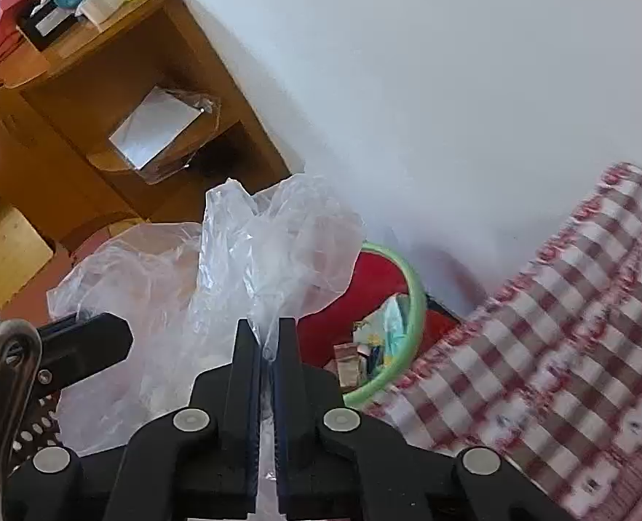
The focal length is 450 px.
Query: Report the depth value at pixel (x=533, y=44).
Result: 26.0 centimeters.
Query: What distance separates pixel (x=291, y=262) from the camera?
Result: 12.2 centimeters.
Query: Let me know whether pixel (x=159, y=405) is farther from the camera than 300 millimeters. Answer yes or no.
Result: No.
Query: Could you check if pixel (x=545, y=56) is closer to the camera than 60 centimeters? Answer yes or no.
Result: Yes.
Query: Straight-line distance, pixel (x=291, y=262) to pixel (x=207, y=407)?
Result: 5.0 centimeters.
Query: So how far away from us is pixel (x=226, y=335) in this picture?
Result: 13.6 centimeters.
